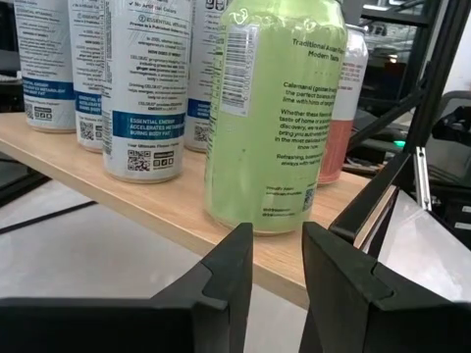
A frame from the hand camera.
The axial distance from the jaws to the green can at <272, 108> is 49 mm.
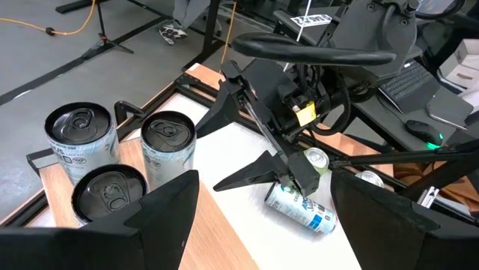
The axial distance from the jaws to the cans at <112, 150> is 125 mm.
